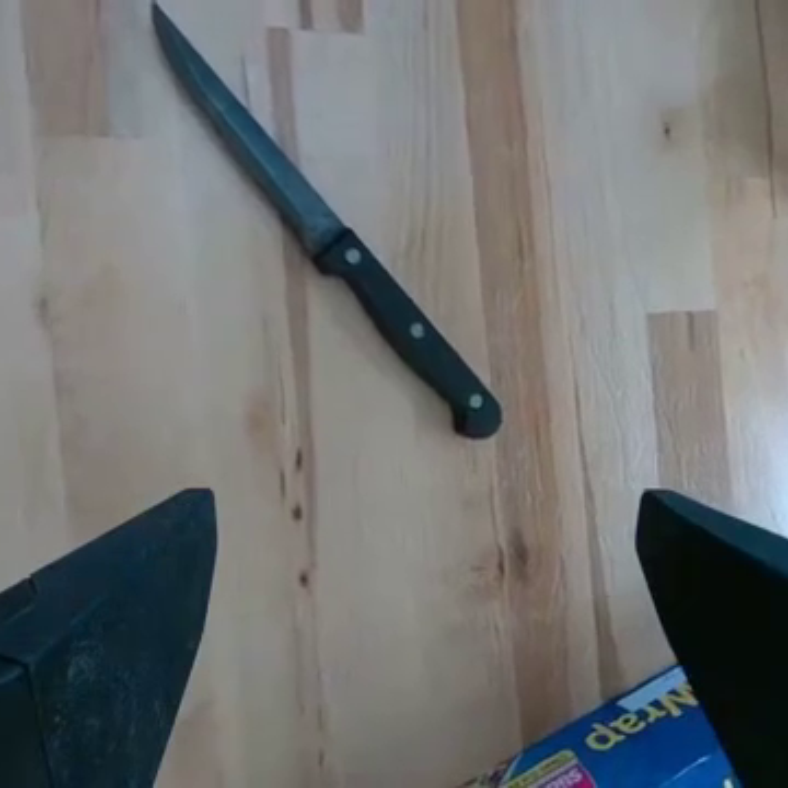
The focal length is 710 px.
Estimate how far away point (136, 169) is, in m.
0.267
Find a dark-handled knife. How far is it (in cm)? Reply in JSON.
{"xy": [342, 259], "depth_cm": 28.1}
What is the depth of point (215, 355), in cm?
27.5
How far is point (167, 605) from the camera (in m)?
0.086
